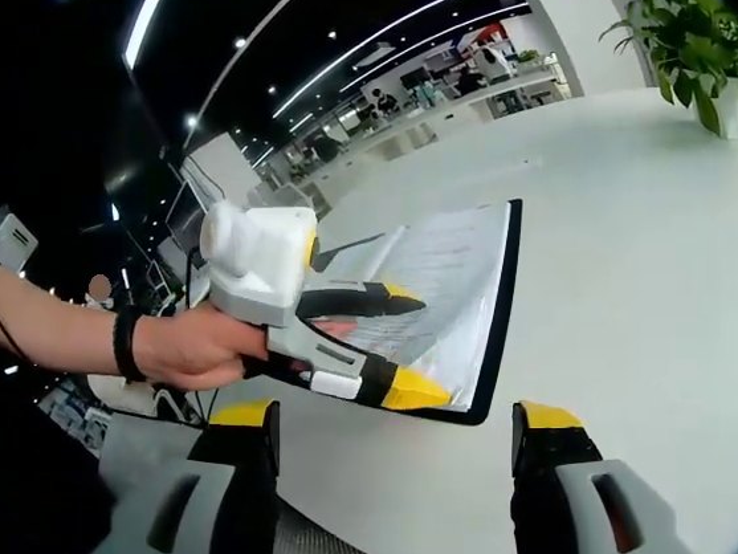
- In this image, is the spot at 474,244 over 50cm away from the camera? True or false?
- false
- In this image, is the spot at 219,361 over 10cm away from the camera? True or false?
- true
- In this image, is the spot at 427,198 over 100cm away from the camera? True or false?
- false
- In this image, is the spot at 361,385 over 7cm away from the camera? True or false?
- true
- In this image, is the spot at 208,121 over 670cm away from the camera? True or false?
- false
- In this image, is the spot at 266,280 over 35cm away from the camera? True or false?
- false
